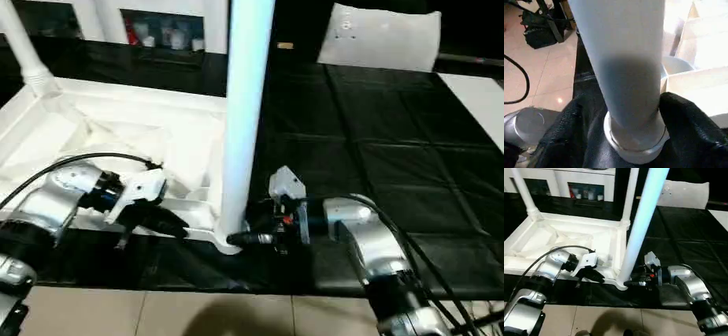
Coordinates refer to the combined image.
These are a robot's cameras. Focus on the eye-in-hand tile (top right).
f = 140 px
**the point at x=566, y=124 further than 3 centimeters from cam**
Yes

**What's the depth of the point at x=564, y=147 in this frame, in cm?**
5.8 centimeters

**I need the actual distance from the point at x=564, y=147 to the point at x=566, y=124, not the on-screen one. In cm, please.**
1.0 centimeters

